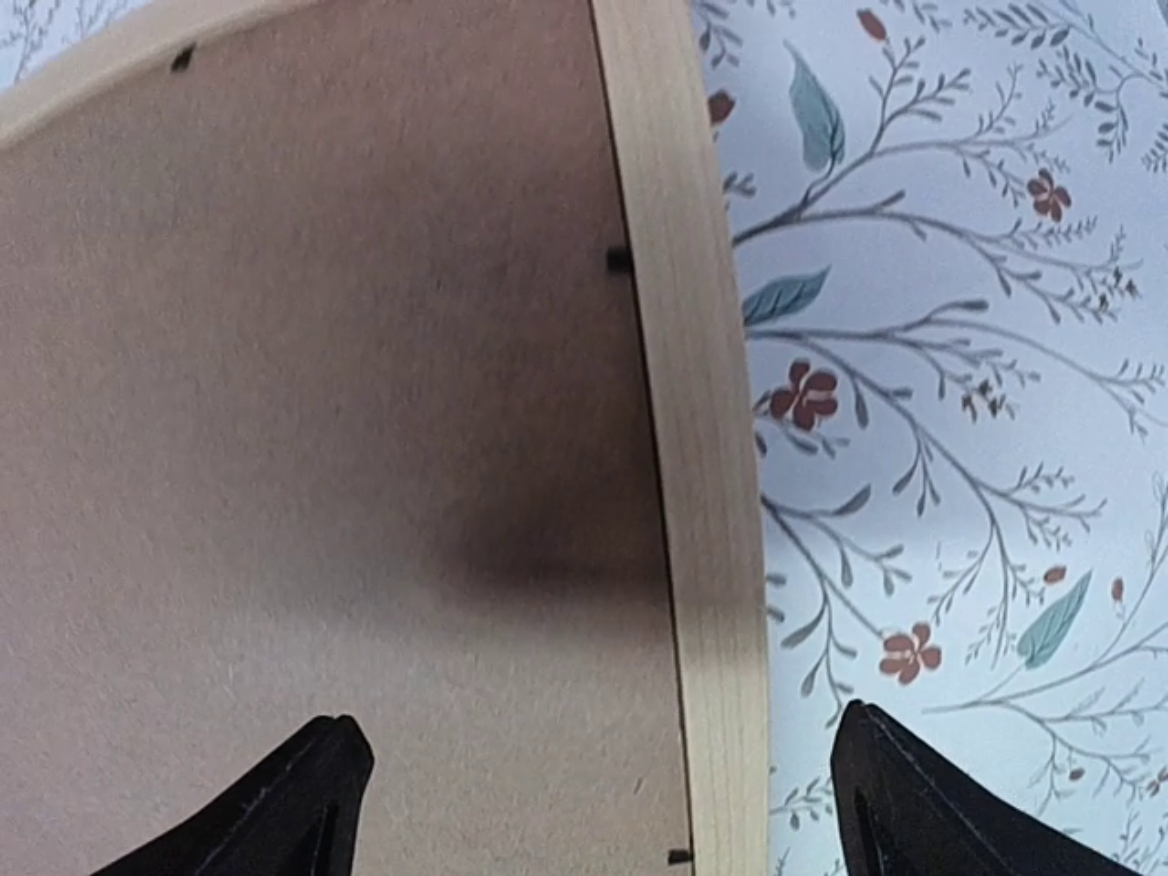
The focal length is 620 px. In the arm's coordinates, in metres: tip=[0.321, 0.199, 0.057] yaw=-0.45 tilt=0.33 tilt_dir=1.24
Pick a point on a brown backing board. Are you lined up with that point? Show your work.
Brown backing board: at (325, 448)
Going straight down, the gripper lands at: (600, 671)
Offset right in the image ≈ -0.054 m
Offset up in the image ≈ 0.047 m
Image right, in the arm's axes = (cos(yaw), sin(yaw)) = (cos(-0.45), sin(-0.45)) = (0.900, -0.435)
Image up, in the arm's axes = (-sin(yaw), cos(yaw)) = (0.435, 0.900)
Move = offset right · image right + offset up · image up = -0.054 · (0.900, -0.435) + 0.047 · (0.435, 0.900) = (-0.028, 0.066) m
Goal = tip + move = (0.321, 0.199) + (-0.028, 0.066) = (0.293, 0.265) m
Distance to move = √((-0.028)² + 0.066²) = 0.072 m
Lined up (within 0.02 m)? 0.072 ≥ 0.02, so no
